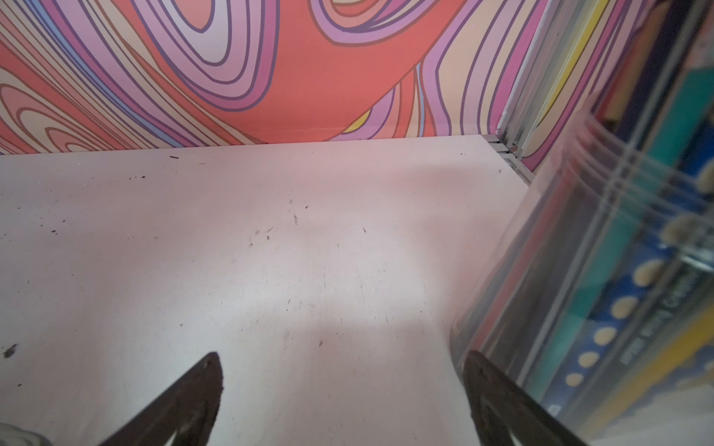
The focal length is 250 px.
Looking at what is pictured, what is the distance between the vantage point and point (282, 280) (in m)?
0.217

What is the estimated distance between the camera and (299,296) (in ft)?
0.676

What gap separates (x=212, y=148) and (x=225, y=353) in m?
0.301

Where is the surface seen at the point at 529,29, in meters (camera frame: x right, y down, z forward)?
(0.249, -0.241, 0.334)

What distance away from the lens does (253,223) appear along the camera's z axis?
0.876 feet

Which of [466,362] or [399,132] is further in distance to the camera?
[399,132]

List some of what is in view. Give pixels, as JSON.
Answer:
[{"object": "glass vase", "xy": [618, 290]}]

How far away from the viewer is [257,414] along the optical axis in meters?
0.152

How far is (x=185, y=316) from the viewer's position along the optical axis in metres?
0.195

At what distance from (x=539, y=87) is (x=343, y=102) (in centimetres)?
28.1

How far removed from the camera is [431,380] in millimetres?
162

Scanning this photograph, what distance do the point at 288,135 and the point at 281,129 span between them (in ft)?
0.046

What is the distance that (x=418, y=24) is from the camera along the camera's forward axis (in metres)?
0.330

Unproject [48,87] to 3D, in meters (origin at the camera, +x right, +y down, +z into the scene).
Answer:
(-0.428, -0.182, 0.360)

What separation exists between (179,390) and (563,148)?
0.476 ft

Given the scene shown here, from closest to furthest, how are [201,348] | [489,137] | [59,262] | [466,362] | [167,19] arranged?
[466,362]
[201,348]
[59,262]
[167,19]
[489,137]

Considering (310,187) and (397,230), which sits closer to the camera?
(397,230)

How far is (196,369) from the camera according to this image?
0.273 ft
